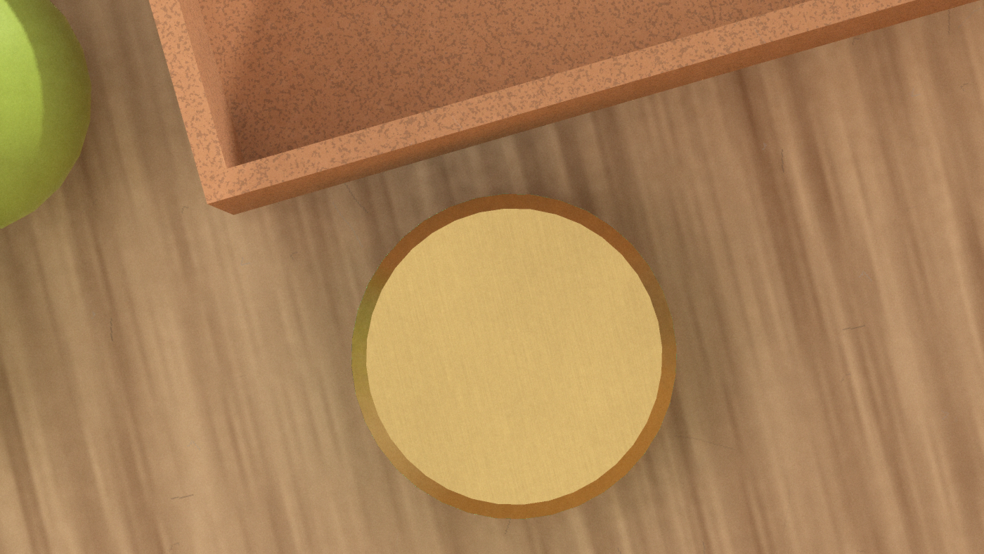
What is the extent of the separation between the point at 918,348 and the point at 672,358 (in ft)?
0.249

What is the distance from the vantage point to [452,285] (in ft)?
2.523

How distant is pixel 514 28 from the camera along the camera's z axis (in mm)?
802

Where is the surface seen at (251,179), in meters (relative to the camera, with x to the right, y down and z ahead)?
(-0.059, -0.024, 0.729)

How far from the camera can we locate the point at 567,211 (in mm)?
771

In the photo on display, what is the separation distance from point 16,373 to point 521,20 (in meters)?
0.167

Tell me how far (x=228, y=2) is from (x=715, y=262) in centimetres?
15.0

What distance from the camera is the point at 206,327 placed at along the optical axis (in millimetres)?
804

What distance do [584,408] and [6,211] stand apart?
15.7cm

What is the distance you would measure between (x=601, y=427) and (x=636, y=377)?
1.6 centimetres

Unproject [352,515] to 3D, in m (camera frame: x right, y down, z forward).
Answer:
(-0.038, 0.065, 0.803)

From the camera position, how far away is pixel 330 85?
0.802 m

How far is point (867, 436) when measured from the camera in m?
0.803

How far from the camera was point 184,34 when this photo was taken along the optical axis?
73.0 cm

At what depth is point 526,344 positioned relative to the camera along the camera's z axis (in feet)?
2.522

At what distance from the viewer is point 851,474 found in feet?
2.635

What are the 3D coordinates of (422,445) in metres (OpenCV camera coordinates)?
(-0.018, 0.044, 0.768)

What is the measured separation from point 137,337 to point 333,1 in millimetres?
106
